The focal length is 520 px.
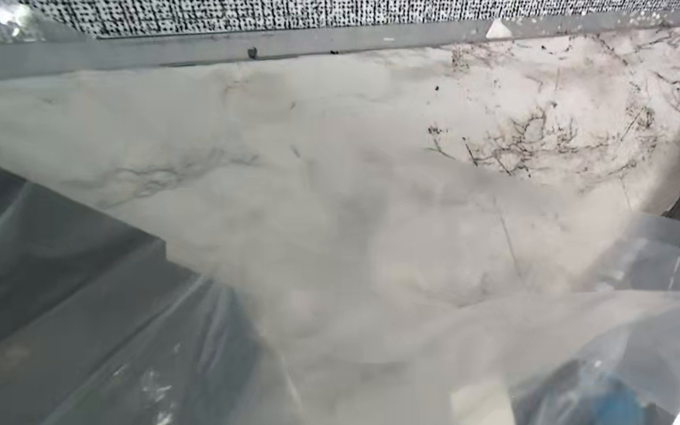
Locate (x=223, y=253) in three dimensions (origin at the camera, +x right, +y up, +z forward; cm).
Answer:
(-6.1, -2.4, 32.5)

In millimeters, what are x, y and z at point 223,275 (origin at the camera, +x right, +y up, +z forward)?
(-61, -35, 320)

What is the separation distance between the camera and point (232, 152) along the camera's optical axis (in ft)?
1.16

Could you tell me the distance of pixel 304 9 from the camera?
16.15 inches

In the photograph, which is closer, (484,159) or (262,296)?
(262,296)

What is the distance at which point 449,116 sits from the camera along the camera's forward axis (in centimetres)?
37.9

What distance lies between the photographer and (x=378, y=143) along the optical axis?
36.5cm

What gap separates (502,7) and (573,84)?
8.3 cm

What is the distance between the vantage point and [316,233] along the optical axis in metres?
0.34

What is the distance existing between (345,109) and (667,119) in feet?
0.88

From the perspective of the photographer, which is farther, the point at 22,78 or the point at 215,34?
the point at 215,34

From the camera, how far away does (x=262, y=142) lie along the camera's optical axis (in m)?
0.36

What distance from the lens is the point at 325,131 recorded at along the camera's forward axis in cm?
36.5

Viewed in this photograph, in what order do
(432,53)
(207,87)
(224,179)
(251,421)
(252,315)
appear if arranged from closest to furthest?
1. (251,421)
2. (252,315)
3. (224,179)
4. (207,87)
5. (432,53)

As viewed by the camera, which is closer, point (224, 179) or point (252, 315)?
point (252, 315)

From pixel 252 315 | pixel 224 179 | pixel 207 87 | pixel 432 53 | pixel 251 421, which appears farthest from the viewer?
pixel 432 53

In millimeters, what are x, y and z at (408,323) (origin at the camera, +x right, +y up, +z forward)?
(41, -62, 311)

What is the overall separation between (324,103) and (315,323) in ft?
0.46

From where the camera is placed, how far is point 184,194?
1.107 feet

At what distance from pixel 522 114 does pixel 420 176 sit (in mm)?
99

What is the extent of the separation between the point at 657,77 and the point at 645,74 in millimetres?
13

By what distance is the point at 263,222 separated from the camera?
0.34 metres
